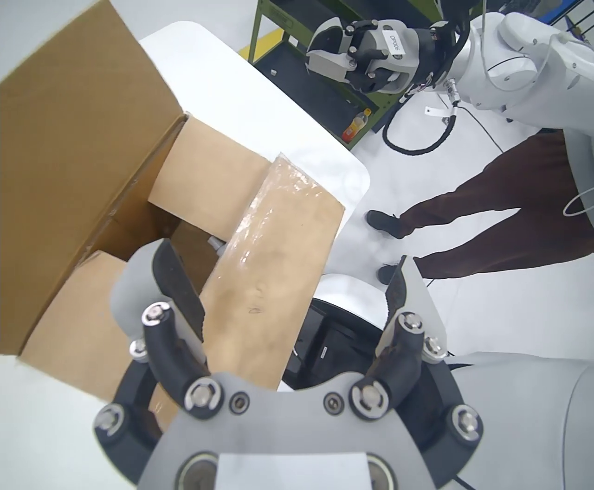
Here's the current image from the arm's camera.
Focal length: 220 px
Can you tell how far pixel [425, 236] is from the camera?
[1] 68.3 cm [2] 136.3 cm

2

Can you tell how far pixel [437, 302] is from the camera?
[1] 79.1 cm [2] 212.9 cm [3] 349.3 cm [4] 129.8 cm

4

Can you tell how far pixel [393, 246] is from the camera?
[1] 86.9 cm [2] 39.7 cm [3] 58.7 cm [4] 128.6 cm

4

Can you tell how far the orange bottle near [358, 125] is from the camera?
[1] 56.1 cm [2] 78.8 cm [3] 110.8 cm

3

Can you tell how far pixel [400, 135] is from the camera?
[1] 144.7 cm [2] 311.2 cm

1

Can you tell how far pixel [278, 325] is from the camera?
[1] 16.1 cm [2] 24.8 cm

2

